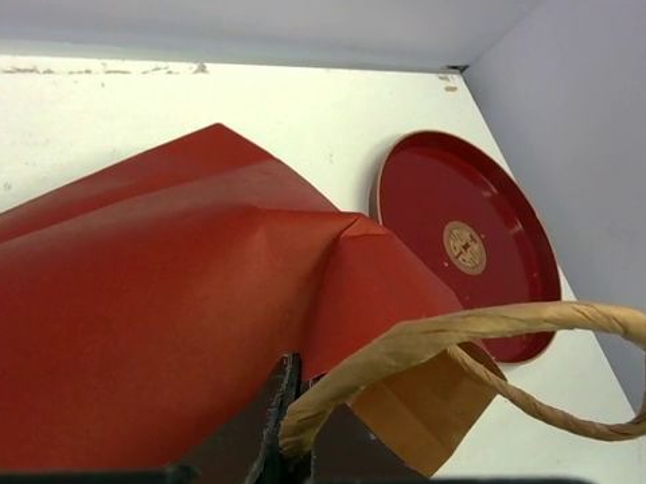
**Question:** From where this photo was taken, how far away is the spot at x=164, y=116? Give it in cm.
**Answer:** 48.4 cm.

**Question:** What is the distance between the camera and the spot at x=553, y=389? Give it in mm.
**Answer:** 617 mm.

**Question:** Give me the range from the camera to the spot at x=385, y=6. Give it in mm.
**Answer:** 626 mm.

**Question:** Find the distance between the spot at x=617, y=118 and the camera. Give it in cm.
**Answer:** 70.6 cm.

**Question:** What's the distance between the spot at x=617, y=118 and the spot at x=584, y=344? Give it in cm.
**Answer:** 31.0 cm.

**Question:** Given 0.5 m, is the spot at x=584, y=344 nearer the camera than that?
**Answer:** No.

